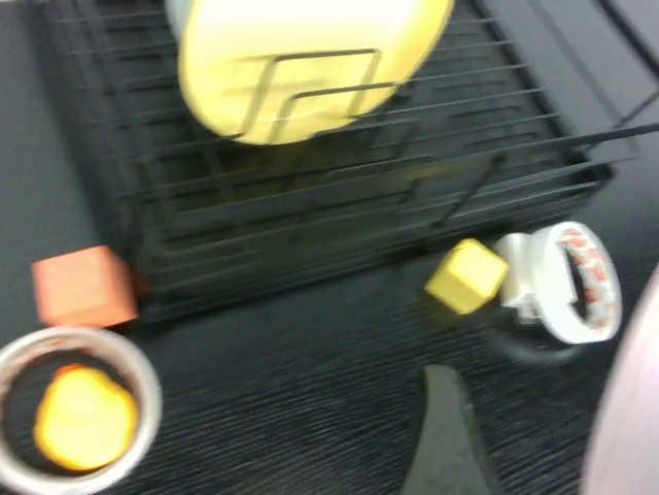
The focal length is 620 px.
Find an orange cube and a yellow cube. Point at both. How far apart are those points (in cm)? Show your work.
Orange cube: pixel (83, 286), depth ≈ 35.9 cm
Yellow cube: pixel (465, 275), depth ≈ 46.9 cm
Offset in the image plane ≈ 24.4 cm
Depth offset = 46.9 - 35.9 = 11.0 cm
Total distance = √(offset in the image plane² + depth offset²) = √(24.4² + 11.0²) = 26.8 cm
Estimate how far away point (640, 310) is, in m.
0.543
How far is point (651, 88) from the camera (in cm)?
73.2
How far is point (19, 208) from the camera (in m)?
0.407
